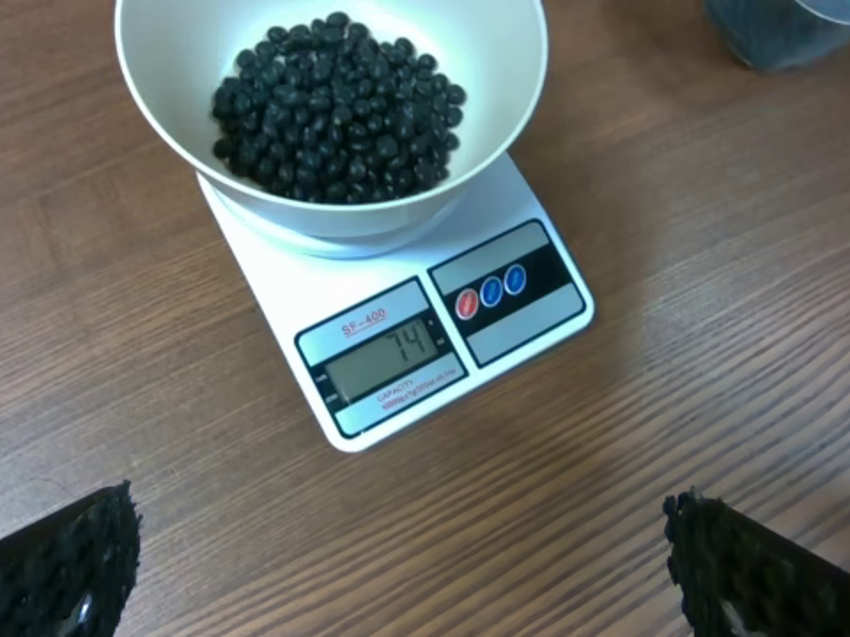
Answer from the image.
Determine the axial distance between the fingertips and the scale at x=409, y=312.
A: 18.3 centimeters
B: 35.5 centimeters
A
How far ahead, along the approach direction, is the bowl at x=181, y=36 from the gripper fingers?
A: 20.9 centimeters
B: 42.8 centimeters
A
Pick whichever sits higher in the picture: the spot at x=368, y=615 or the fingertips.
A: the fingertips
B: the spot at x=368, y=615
A
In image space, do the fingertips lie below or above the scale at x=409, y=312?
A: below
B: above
A
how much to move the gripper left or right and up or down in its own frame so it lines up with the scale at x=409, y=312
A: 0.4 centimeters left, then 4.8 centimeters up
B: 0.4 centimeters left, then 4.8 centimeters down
B
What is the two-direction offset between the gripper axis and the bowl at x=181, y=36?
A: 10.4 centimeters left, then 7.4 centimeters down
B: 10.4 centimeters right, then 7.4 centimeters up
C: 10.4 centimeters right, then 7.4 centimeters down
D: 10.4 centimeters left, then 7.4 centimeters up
D
